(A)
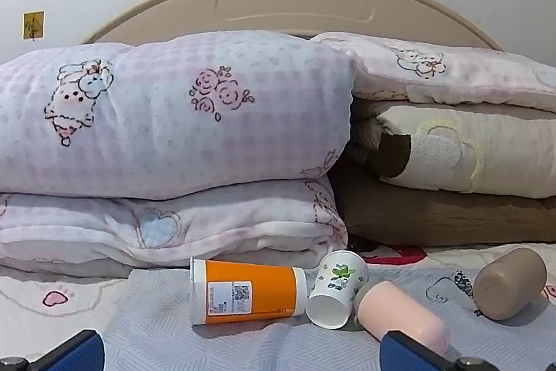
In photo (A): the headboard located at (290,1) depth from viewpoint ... 1000 millimetres
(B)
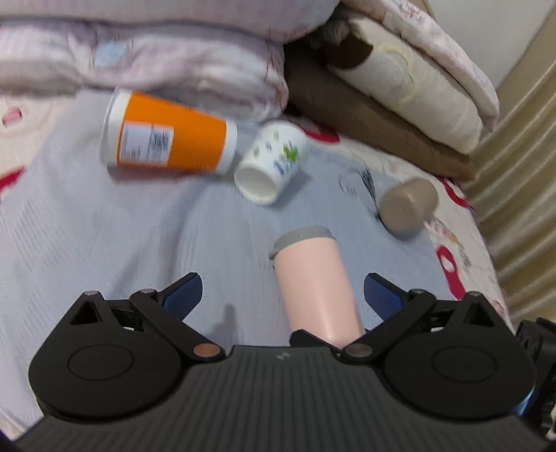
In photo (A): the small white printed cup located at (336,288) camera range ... 499 millimetres
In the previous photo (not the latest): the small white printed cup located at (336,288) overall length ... 103 millimetres
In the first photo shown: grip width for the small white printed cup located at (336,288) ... 54 millimetres
